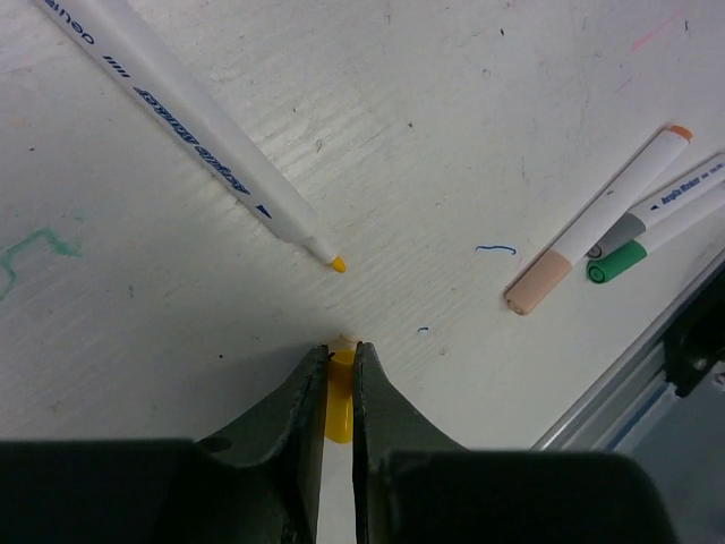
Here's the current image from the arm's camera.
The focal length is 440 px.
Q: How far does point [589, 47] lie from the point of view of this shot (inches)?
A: 6.6 in
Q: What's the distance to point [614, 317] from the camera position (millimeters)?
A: 251 mm
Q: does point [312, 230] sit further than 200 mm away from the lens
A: no
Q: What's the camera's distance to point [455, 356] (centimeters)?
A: 19.0 cm
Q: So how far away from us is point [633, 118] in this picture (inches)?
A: 7.8 in
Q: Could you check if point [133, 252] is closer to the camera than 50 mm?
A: no
